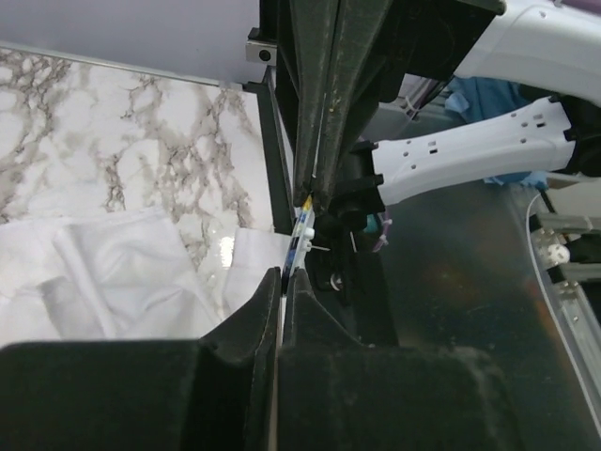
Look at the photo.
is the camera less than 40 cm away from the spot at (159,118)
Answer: no
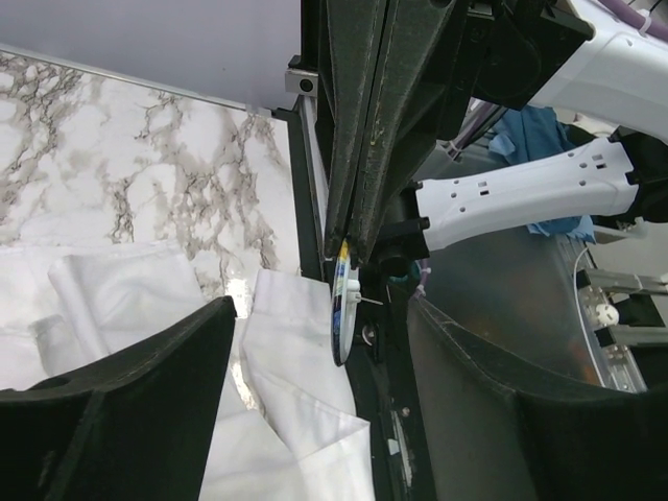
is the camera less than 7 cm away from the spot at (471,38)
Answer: no
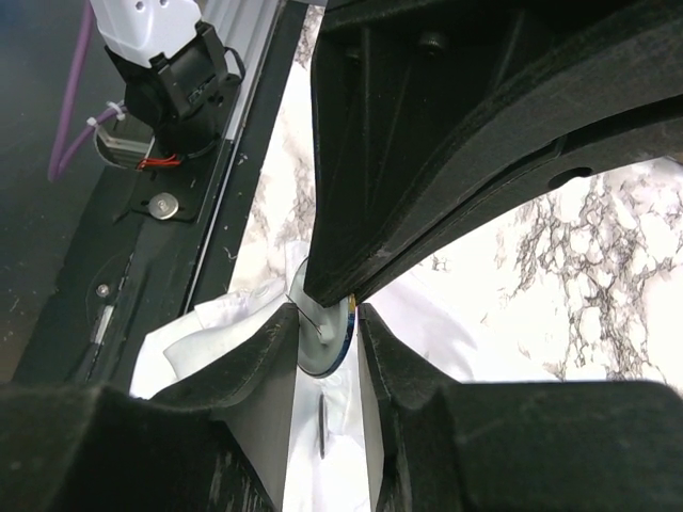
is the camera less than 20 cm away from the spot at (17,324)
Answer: no
